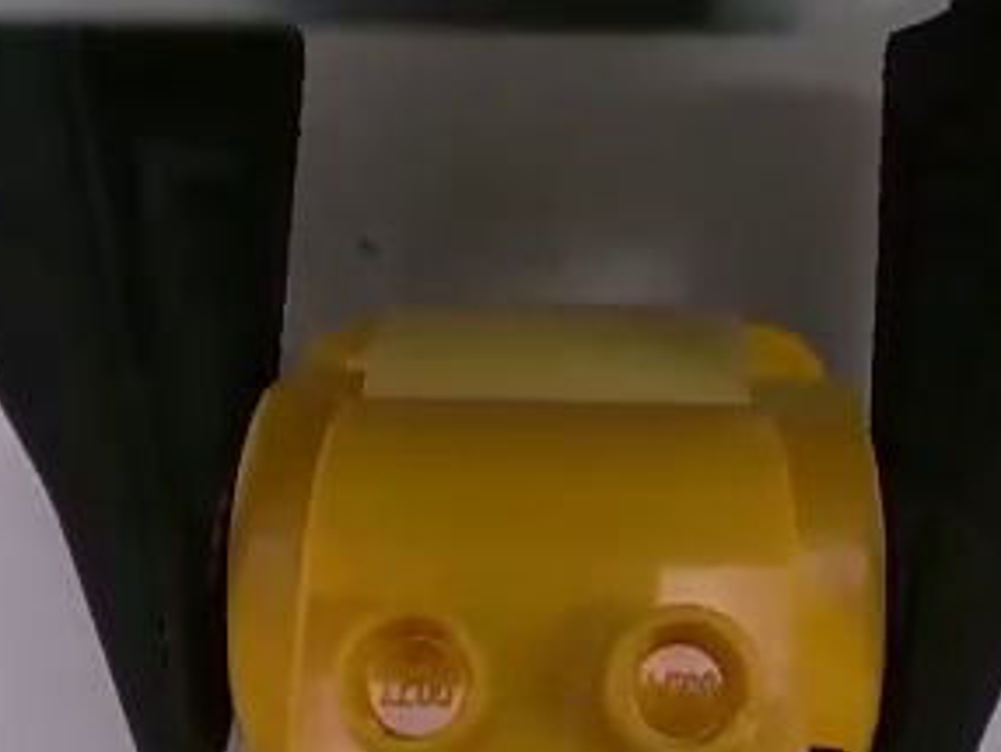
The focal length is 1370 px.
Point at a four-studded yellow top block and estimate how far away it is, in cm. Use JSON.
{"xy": [558, 557], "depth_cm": 8.7}
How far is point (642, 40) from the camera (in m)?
0.165
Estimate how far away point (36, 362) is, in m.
0.098
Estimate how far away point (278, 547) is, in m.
0.103
